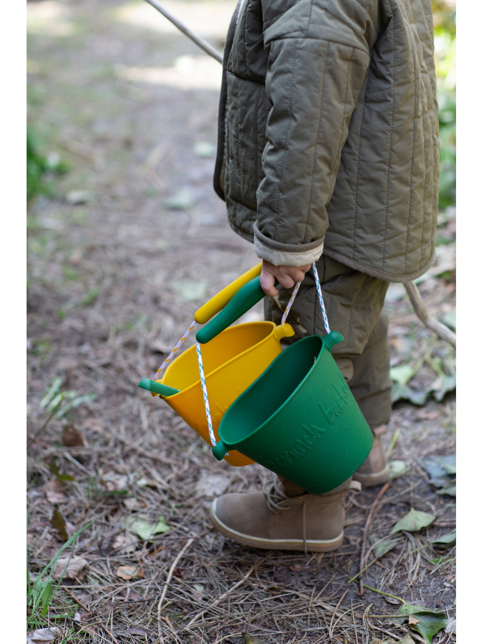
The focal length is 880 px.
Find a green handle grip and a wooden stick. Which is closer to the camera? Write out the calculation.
Green handle grip: at (233, 310), depth ≈ 94.6 cm
Wooden stick: at (365, 534), depth ≈ 114.4 cm
Compare the depths: 94.6 < 114.4
Closer to the camera: green handle grip
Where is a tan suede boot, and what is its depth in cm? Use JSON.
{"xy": [283, 517], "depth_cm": 111.9}
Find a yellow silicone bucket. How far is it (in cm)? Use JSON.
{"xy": [223, 375], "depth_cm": 97.1}
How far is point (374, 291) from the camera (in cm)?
101.9
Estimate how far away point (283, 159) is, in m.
0.883
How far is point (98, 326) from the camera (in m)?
1.605
